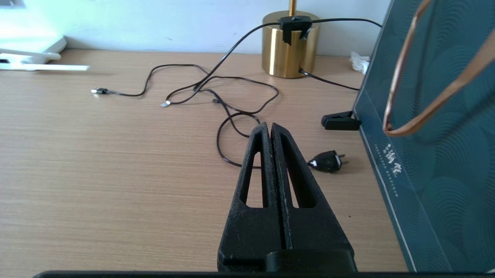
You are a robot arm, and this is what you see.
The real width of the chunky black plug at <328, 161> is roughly 41mm.
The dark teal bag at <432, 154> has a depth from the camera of 249mm.
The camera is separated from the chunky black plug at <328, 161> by 358mm.
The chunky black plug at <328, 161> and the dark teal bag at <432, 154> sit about 131mm from each other.
